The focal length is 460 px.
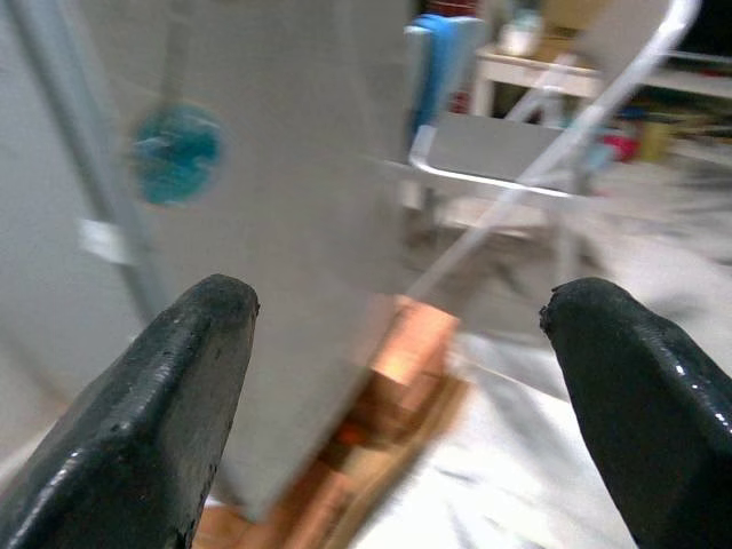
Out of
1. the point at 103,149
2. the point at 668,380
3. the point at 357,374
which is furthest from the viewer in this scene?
the point at 357,374

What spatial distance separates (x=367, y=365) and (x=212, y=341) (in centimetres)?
77.0

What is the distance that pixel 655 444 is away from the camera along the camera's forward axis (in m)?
0.07

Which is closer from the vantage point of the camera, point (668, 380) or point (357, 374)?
point (668, 380)

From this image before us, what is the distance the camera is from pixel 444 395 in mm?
972

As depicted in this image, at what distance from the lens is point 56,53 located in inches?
9.36

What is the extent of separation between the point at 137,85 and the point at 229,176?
102 millimetres

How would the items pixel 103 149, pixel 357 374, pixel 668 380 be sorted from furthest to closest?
pixel 357 374 → pixel 103 149 → pixel 668 380

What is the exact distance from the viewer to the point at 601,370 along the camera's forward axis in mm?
82

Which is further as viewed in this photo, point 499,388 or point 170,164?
point 499,388

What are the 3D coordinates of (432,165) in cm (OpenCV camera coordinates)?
(14.4, -22.3, 98.6)

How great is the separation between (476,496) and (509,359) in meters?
0.35

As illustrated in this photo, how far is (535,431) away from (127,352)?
1027 millimetres

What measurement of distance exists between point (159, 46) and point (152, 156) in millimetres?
67

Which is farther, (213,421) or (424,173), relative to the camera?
(424,173)

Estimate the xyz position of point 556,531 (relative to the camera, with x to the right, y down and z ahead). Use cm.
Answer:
(34.0, 46.8, 81.0)

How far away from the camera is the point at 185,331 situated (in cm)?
7.1

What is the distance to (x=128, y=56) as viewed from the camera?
26.6cm

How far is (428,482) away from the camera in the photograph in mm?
878

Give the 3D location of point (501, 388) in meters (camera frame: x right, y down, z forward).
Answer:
(0.309, 0.272, 1.042)

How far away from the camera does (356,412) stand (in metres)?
0.94

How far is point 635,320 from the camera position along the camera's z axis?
2.97 inches

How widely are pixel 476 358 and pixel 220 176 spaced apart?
0.89 m
